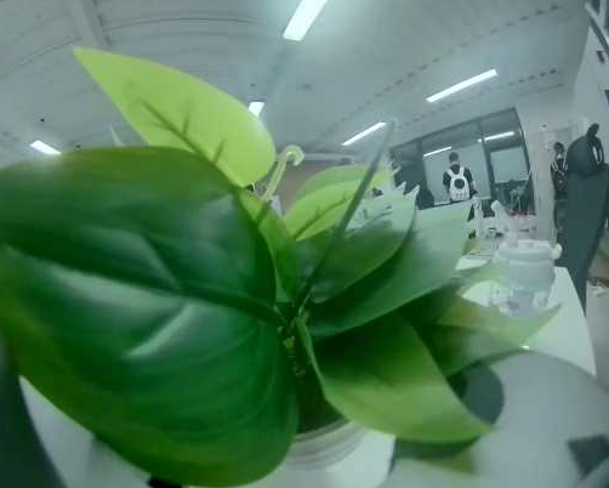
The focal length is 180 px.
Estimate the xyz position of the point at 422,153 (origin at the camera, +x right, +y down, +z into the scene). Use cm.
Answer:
(306.7, -225.5, 401.4)

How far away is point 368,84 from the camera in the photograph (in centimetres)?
224.7

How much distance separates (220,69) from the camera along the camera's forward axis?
57.94 inches

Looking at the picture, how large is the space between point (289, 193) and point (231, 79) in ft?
9.620

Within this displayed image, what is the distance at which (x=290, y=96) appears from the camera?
92.64 inches

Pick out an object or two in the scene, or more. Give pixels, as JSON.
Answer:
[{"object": "white pot", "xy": [317, 449]}]

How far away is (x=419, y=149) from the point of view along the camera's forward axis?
4069 millimetres

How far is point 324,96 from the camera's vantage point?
249.1 cm

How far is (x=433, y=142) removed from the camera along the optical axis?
3.715m

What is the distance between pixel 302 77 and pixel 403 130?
3.423 meters

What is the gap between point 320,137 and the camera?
418.6 centimetres

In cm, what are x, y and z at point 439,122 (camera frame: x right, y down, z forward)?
(320.6, -275.0, 328.0)

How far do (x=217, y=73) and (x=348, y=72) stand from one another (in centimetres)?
173.8

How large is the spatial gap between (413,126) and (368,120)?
4.613ft

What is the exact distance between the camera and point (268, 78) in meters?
1.846
